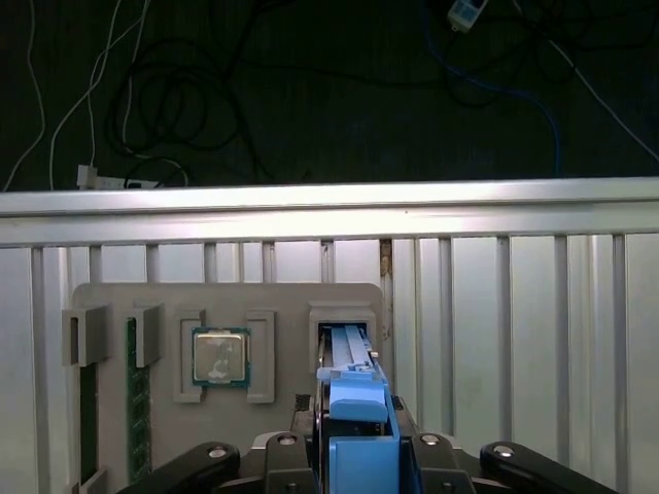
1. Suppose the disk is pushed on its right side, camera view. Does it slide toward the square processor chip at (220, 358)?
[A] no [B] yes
[B]
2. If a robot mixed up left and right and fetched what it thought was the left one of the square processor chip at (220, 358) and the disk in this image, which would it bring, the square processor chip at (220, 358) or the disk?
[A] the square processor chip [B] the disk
[B]
